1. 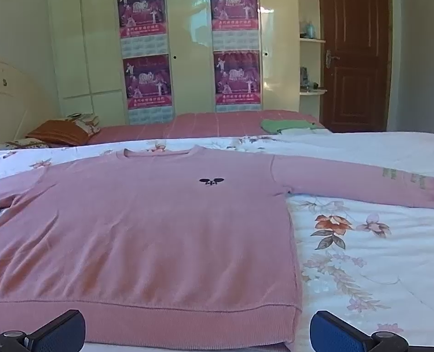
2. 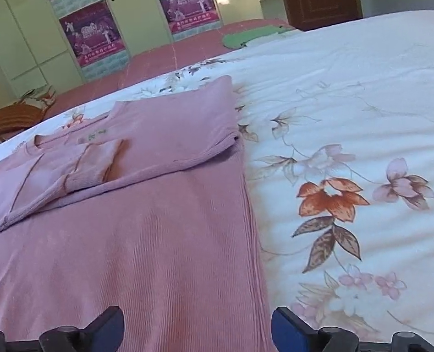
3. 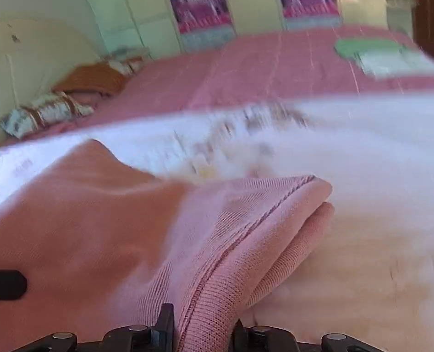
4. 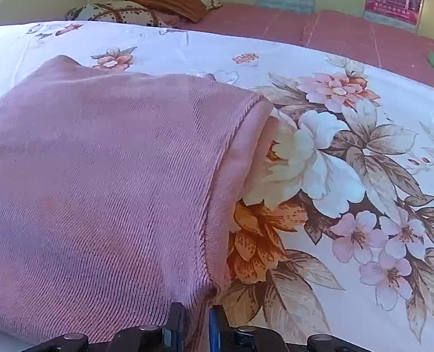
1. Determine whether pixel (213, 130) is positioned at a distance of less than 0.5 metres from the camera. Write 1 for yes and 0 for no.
1
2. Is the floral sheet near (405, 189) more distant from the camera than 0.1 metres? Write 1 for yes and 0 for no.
1
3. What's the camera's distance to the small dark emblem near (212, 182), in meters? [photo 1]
0.54 metres
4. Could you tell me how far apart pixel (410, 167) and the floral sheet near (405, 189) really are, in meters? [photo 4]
0.03 metres
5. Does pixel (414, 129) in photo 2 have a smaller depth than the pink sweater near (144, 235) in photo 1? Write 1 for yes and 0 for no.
1
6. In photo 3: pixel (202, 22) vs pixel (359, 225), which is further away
pixel (202, 22)
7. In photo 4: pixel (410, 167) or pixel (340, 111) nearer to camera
pixel (410, 167)
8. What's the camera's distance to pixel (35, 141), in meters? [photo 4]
0.22 metres
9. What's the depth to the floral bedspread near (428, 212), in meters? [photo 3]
0.24 metres
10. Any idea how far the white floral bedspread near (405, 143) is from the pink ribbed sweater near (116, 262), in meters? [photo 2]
0.29 metres
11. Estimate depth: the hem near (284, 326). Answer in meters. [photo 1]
0.26 metres
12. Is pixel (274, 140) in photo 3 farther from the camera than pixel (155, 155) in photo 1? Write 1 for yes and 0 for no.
0
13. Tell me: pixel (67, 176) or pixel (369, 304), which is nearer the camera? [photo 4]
pixel (369, 304)
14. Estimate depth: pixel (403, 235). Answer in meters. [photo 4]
0.21 metres
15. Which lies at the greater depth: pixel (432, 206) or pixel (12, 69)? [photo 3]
pixel (12, 69)
